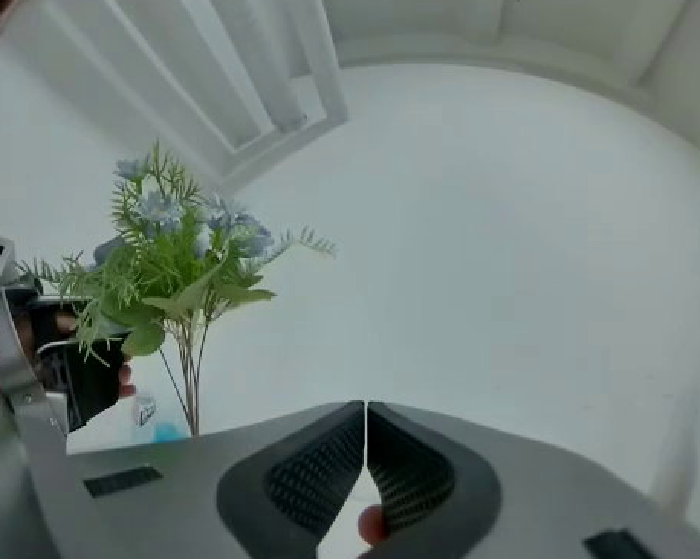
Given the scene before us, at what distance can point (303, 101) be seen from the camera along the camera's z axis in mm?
982

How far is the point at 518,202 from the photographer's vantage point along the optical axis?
23.01 inches

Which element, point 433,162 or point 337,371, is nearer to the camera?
point 337,371

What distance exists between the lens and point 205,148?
813mm

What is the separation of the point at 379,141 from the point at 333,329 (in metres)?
0.679

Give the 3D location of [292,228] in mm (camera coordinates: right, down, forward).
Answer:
(-185, -165, 731)

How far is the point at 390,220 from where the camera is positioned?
658mm

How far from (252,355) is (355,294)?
34.6 cm

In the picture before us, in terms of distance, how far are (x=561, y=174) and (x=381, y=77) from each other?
36.67 inches

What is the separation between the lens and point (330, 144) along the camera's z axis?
0.825 metres

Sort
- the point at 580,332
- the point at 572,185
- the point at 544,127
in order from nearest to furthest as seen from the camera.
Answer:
the point at 580,332
the point at 572,185
the point at 544,127

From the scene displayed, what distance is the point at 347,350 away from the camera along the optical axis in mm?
569

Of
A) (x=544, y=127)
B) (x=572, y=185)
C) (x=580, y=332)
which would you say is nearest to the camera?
(x=580, y=332)

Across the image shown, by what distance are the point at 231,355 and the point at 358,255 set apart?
0.482 meters

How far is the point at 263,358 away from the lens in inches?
24.26

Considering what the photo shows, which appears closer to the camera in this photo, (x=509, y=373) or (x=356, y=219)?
(x=509, y=373)

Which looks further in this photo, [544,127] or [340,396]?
[544,127]

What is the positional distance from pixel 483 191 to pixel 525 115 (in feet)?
1.712

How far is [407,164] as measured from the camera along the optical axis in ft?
2.340

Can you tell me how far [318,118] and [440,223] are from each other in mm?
734

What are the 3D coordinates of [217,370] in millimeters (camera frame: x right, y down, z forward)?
(-413, 276, 638)

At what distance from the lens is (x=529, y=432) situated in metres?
0.396

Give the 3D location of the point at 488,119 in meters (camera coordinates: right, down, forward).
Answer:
(0.526, -0.637, 0.714)
